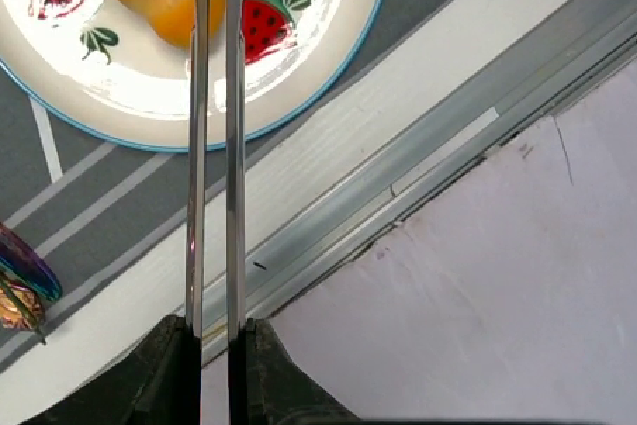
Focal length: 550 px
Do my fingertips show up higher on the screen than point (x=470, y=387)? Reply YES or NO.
YES.
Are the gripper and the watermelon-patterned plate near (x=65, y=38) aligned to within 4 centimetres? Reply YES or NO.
NO
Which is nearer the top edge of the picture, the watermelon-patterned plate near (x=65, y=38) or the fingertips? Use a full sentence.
The watermelon-patterned plate near (x=65, y=38) is nearer the top of the picture than the fingertips.
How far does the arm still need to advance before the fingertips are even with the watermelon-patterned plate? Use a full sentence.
Measured along the approach axis, the fingertips are short of the watermelon-patterned plate by 17.1 centimetres.
